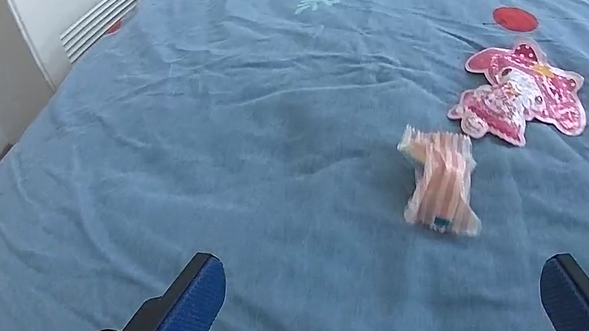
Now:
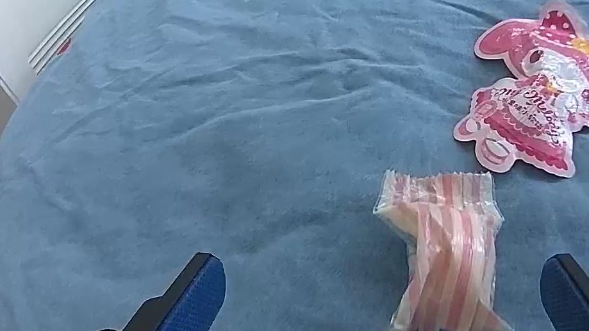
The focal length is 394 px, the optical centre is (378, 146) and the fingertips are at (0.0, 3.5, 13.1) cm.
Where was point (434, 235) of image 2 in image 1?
[436, 158]
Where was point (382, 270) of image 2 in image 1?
[399, 185]
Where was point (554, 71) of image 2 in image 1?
[517, 82]
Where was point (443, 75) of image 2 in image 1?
[443, 79]
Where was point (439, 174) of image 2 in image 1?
[438, 132]
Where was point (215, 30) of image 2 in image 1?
[272, 31]
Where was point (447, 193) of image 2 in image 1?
[442, 144]
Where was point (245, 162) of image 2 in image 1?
[306, 119]
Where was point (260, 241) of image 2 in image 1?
[318, 165]
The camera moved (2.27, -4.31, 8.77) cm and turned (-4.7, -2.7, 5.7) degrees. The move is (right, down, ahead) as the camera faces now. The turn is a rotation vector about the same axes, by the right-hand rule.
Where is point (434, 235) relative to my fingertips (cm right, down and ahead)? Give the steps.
Same point in image 1: (436, 158)
Lens distortion: small
Corrected for the turn = (436, 158) rotated by (4.7, 2.7, -5.7) degrees = (454, 119)
Shift in y = 119 - 235 = -116 px
Pixels from centre = 119 - 146 = -27 px
Depth = (focal length * move down - pixels from centre * move ahead) / shift = (394 * (-4.31) - (-27) * 8.77) / (-116) = (-1698.14 - (-236.79)) / (-116) = -1461.35 / (-116) = 12.6 cm
Right of the camera = (x - centre x) * depth / focal length = (434 - 378) * 12.6 / 394 = 1.8 cm
Down from the camera = (y - centre y) * depth / focal length = (235 - 146) * 12.6 / 394 = 2.8 cm
Offset = (right, down, depth) - fingertips = (1.8, 2.8, 12.6) - (0.0, 3.5, 13.1) = (1.8, -0.7, -0.5) cm
Between the fingers? yes
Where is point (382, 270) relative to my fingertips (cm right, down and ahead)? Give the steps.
Same point in image 1: (399, 185)
Lens distortion: small
Corrected for the turn = (399, 185) rotated by (4.7, 2.7, -5.7) degrees = (420, 149)
Shift in y = 149 - 270 = -121 px
Pixels from centre = 149 - 146 = 3 px
Depth = (focal length * move down - pixels from centre * move ahead) / shift = (394 * (-4.31) - 3 * 8.77) / (-121) = (-1698.14 - 26.31) / (-121) = -1724.45 / (-121) = 14.3 cm
Right of the camera ≈ 0.2 cm
Down from the camera ≈ 4.7 cm
Offset = (right, down, depth) - fingertips = (0.2, 4.7, 14.3) - (0.0, 3.5, 13.1) = (0.2, 1.2, 1.2) cm
Between the fingers? maybe
